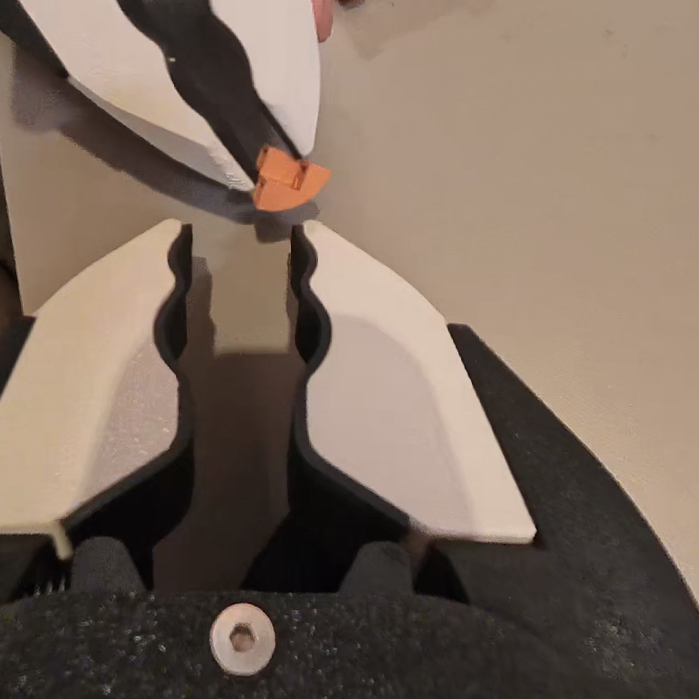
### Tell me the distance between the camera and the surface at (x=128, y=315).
9.0 centimeters

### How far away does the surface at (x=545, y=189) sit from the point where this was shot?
17.2 centimeters

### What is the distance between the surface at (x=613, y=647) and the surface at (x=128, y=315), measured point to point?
7.6 centimeters

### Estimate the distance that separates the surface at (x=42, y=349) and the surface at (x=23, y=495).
2.6 centimeters

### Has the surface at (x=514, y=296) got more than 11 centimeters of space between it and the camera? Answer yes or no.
yes

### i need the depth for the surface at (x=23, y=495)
6.3 centimeters

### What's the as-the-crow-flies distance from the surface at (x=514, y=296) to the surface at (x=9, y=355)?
13.4 centimeters

